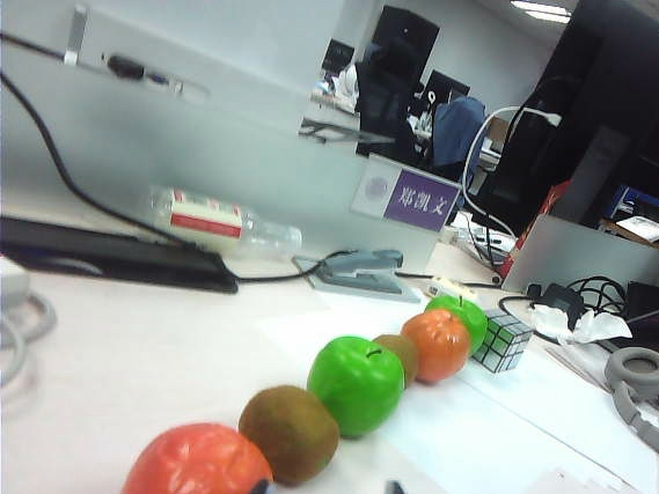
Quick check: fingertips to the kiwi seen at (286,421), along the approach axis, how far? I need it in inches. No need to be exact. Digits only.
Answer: 8
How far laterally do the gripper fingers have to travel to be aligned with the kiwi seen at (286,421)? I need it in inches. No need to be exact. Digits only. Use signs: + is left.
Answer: +2
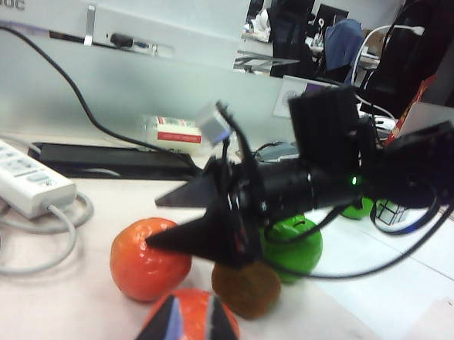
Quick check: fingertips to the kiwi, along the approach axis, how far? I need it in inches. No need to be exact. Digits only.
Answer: 7
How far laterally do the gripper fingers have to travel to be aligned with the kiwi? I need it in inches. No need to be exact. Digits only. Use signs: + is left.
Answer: -1
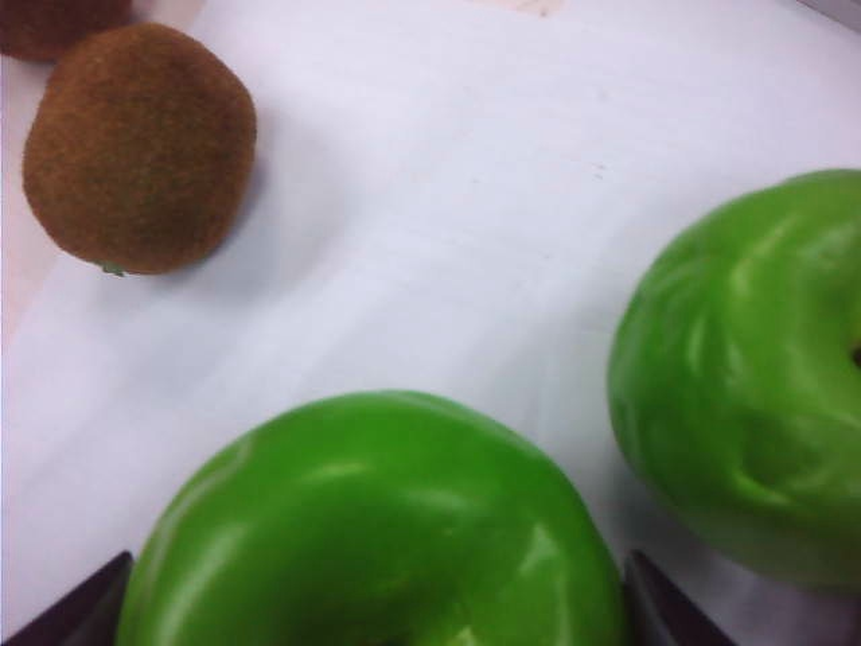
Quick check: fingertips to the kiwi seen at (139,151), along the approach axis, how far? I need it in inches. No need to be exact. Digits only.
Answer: 4
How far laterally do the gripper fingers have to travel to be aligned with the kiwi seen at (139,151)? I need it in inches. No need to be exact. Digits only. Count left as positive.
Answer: +3
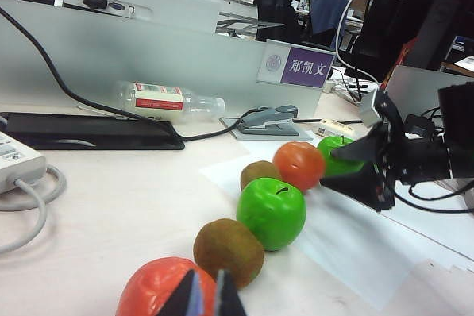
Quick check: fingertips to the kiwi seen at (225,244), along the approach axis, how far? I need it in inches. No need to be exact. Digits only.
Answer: 7
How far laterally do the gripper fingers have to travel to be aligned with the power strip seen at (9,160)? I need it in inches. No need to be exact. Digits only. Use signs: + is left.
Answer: +9
